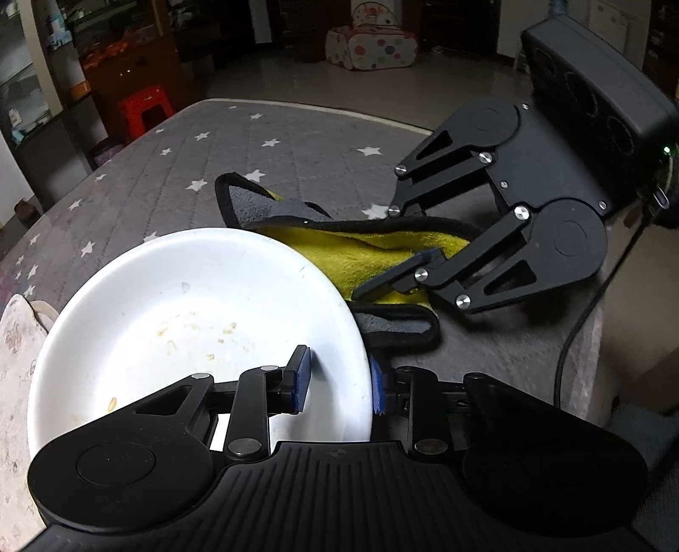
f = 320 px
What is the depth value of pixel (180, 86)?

Approx. 182.1cm

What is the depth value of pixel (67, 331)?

Approx. 14.7cm

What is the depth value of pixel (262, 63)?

Approx. 320.7cm

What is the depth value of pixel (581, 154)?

Approx. 11.6cm

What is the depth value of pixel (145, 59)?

Approx. 150.3cm

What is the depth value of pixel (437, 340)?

Approx. 18.6cm

